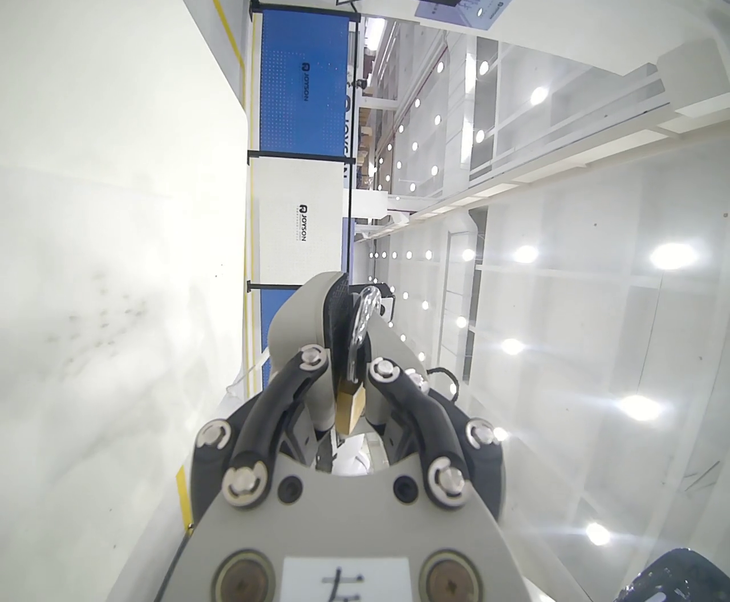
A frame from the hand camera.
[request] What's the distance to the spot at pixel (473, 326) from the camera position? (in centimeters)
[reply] Somewhere near 495.5cm.
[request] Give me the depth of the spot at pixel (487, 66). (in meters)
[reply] 4.107m.
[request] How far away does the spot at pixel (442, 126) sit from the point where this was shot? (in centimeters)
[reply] 518.0cm from the camera.
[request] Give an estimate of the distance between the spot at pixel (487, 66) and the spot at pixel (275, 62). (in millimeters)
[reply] ~3479mm
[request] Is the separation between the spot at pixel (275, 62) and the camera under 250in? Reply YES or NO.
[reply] YES
